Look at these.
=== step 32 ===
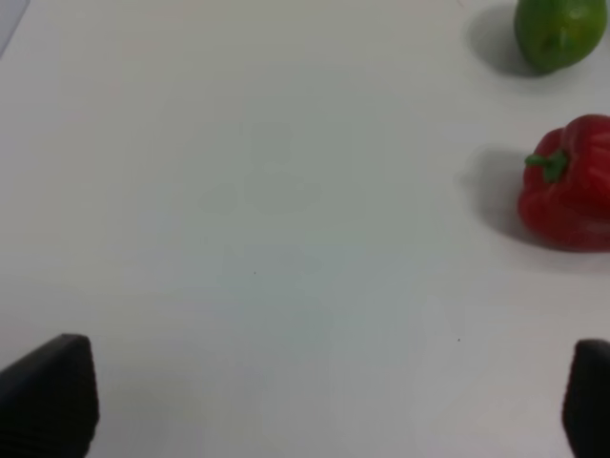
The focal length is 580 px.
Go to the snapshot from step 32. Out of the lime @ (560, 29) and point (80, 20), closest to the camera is the lime @ (560, 29).
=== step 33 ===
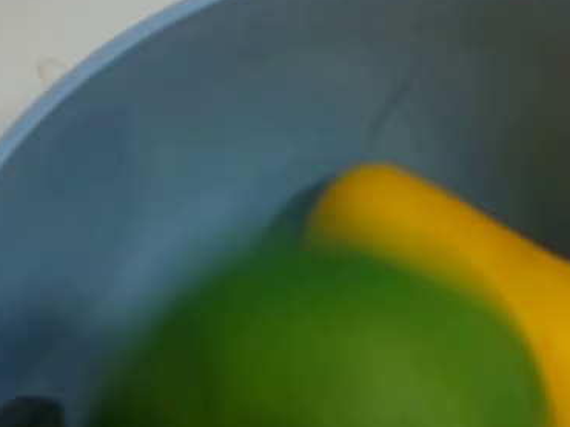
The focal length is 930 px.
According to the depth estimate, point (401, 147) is 22.0 cm from the camera.
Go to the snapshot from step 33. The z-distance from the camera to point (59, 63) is 28.7 cm.
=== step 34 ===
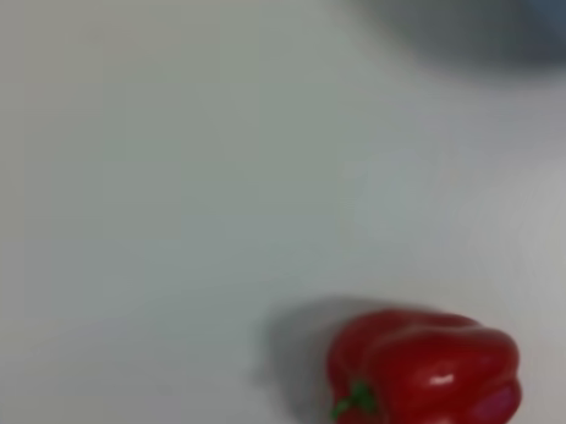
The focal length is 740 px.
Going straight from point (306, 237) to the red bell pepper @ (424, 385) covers 9.7 cm.
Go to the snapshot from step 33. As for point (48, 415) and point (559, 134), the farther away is point (559, 134).
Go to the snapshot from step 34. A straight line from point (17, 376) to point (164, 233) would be 9.7 cm long.
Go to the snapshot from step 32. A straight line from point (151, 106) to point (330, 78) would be 15.1 cm long.
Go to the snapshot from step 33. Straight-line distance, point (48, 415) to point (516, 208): 13.3 cm.
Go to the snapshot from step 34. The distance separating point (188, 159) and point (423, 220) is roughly 12.2 cm.
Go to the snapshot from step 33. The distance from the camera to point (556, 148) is 20.7 cm.
